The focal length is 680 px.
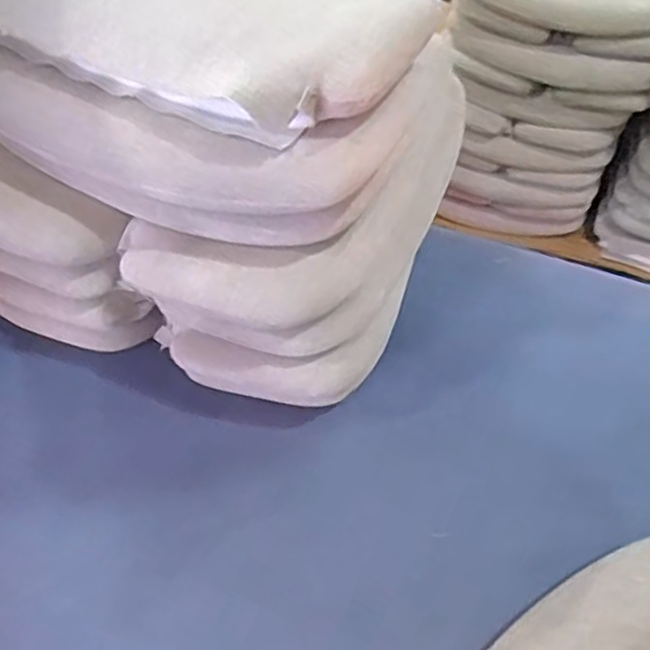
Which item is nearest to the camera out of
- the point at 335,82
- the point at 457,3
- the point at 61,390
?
the point at 335,82

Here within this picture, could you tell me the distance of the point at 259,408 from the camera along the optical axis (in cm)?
74.7

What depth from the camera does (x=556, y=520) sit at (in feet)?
2.24

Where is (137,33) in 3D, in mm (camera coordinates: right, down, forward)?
(-144, -222, 534)

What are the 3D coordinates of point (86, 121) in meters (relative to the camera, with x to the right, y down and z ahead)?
(-0.200, -0.168, 0.573)

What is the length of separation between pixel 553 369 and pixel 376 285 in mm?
296

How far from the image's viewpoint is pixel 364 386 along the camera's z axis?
77.5cm

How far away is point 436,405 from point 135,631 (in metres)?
0.40

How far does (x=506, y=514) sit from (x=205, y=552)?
1.013ft

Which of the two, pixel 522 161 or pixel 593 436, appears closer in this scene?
pixel 593 436

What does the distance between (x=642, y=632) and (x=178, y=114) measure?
531 mm

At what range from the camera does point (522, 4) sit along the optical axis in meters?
1.40

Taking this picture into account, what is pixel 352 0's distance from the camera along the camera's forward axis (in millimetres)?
548

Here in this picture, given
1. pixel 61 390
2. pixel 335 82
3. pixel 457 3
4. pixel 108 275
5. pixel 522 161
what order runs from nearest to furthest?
pixel 335 82
pixel 108 275
pixel 61 390
pixel 457 3
pixel 522 161

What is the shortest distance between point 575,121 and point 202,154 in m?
1.21

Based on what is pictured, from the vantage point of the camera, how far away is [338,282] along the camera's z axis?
638 millimetres

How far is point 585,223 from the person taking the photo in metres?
1.75

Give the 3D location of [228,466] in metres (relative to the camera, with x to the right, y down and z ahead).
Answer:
(-0.102, 0.150, 0.710)

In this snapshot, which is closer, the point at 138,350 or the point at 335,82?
the point at 335,82

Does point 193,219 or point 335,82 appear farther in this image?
point 193,219

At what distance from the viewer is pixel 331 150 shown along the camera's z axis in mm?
527

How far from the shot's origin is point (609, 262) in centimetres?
174.1

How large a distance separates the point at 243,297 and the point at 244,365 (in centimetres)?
10.7
